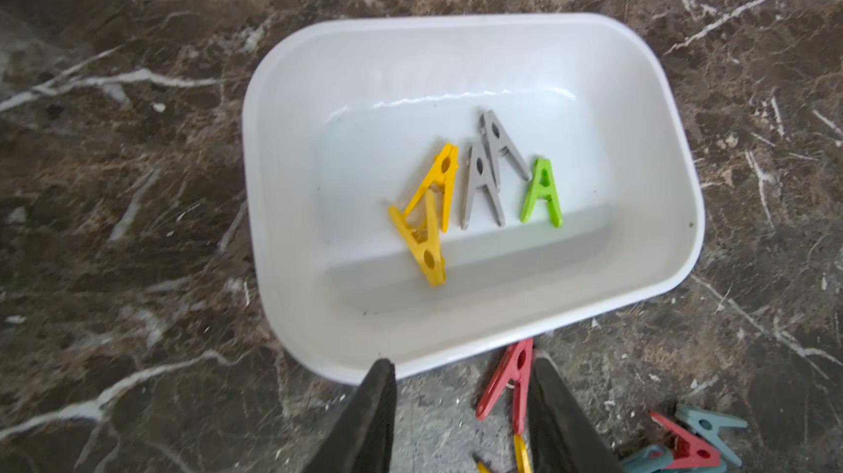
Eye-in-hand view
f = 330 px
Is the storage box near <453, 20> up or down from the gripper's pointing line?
up
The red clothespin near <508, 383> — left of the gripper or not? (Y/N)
N
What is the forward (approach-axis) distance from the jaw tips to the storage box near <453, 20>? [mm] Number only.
140
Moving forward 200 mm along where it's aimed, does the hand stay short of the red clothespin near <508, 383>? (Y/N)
N
